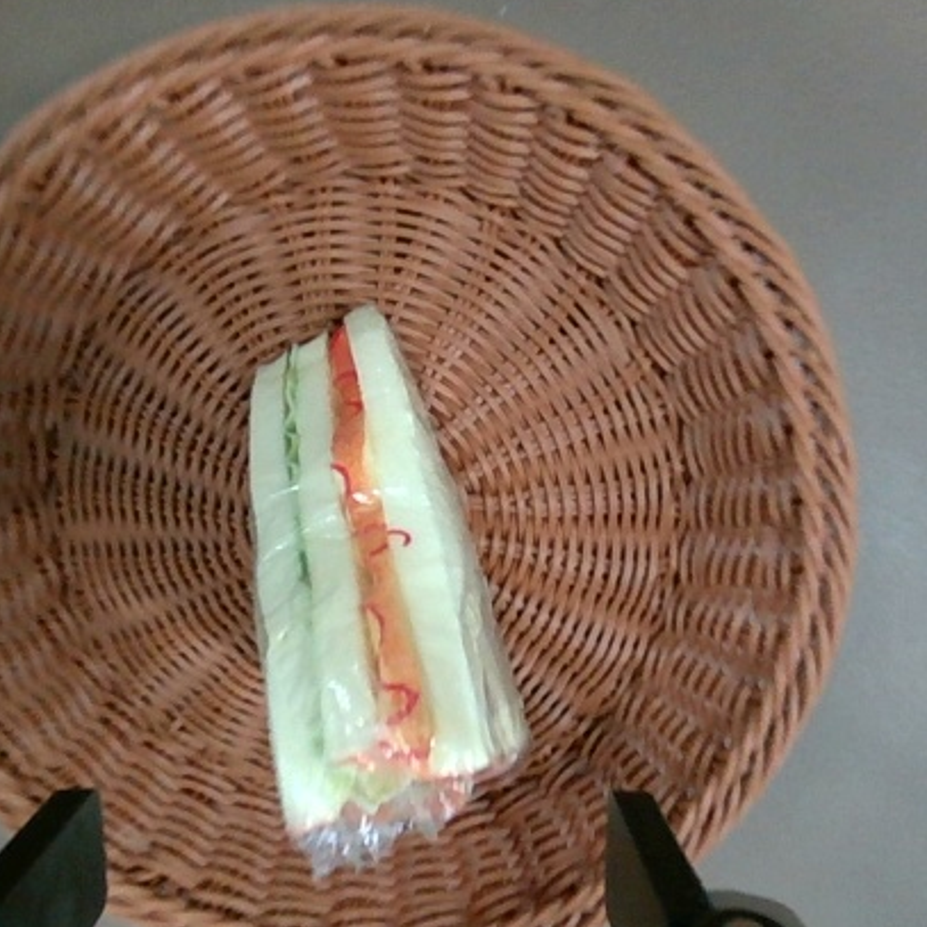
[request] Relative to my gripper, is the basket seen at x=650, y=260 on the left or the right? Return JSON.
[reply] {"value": "right"}
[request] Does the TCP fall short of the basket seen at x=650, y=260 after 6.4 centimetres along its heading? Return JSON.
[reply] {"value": true}
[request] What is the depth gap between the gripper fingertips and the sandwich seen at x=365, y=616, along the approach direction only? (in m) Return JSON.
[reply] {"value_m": 0.050}
